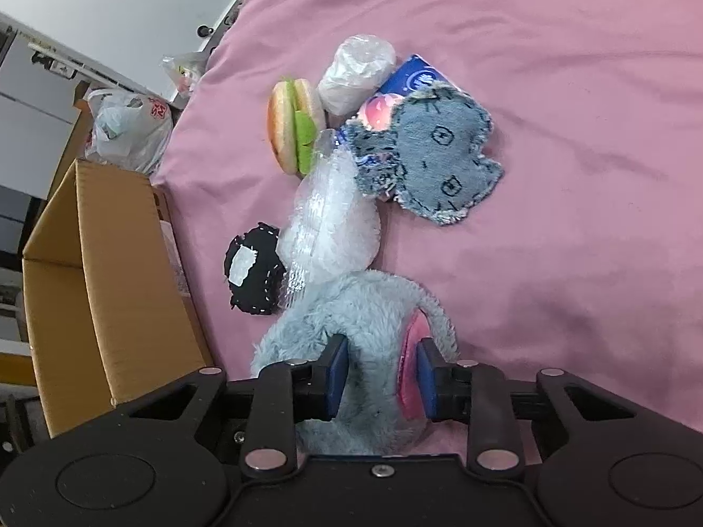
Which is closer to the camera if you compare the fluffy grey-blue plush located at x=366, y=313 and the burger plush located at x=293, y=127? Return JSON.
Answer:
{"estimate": "fluffy grey-blue plush"}
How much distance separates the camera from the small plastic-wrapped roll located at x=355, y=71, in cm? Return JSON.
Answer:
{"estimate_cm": 19.3}
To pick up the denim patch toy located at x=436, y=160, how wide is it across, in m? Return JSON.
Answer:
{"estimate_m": 0.065}
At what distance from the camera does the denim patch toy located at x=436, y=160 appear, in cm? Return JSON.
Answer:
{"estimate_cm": 17.1}
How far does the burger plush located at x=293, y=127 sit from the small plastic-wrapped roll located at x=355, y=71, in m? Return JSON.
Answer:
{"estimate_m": 0.044}
